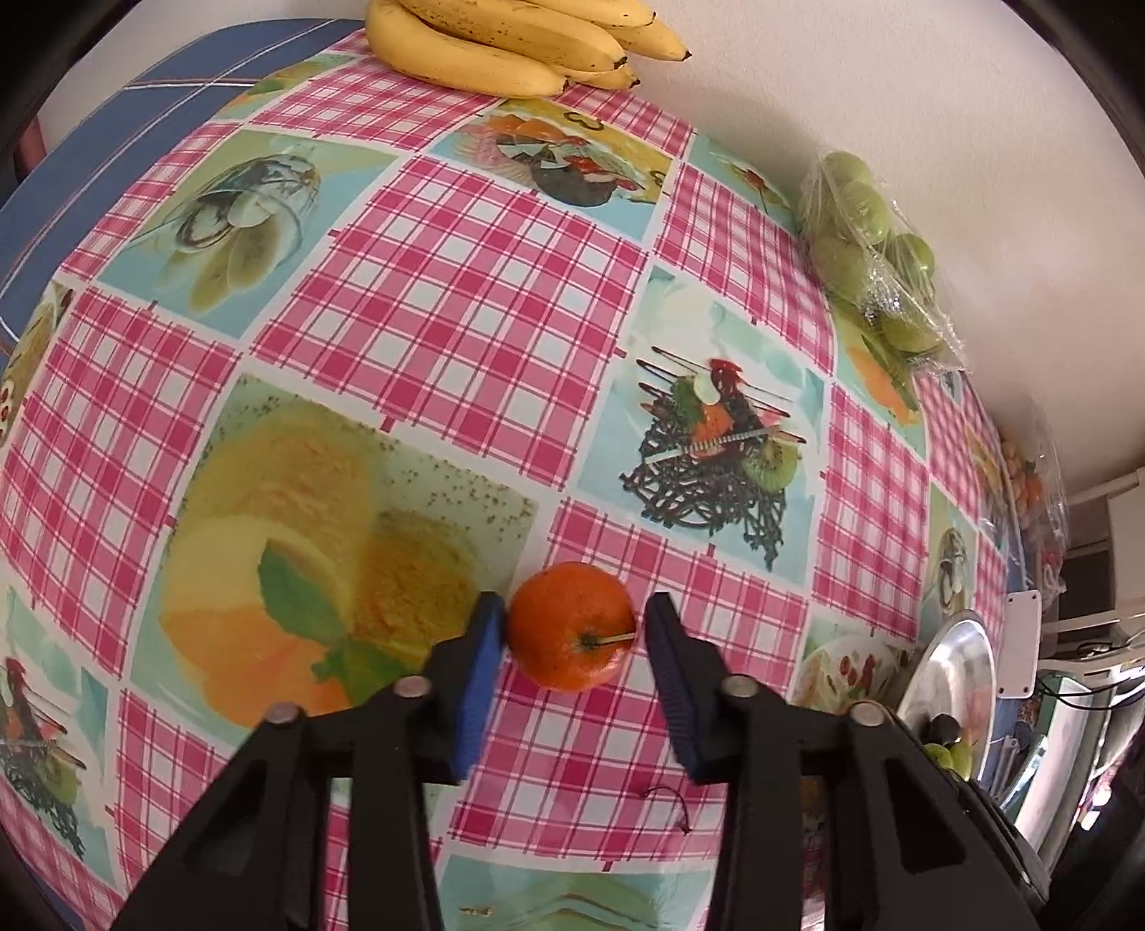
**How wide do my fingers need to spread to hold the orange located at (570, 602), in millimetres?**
I'd put it at 35mm.

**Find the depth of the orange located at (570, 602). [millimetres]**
I'd estimate 111mm.

